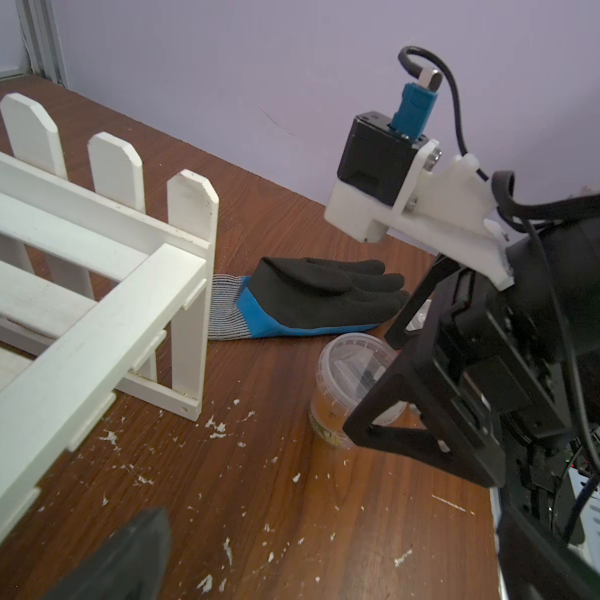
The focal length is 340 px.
Camera distance of the lid at pixel <357, 357>? Give it in centimetres. Number only. Answer: 25.7
Please say whether the lid at pixel <357, 357> lies to the right of the robot's hand. Write 1 for yes and 0 for no. Answer: 1
